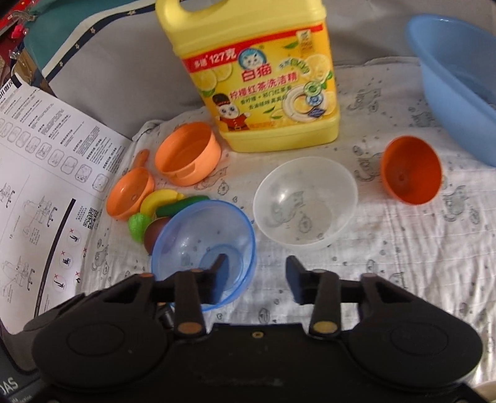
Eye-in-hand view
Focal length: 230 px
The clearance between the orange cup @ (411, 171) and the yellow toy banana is 0.226 m.
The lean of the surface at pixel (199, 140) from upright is 45°.
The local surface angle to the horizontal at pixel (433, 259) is 0°.
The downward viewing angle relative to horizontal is 54°.
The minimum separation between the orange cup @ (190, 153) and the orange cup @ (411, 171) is 0.193 m.
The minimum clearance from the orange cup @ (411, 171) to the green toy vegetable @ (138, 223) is 0.263 m.
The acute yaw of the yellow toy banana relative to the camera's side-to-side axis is 25°.
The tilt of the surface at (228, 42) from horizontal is 87°.
